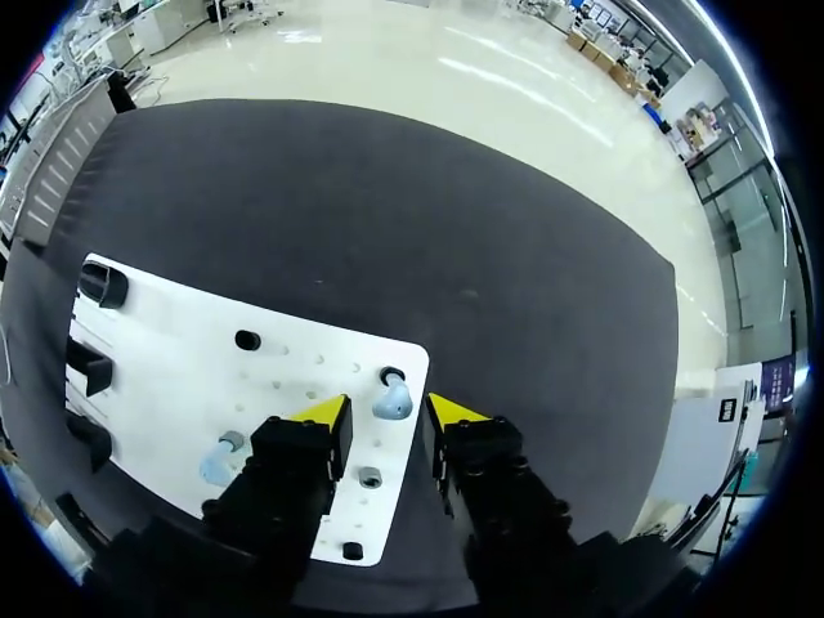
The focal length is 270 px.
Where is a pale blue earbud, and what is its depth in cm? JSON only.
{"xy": [393, 406], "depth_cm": 11.1}
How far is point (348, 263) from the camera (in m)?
0.161
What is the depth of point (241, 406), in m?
0.127
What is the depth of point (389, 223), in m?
0.172
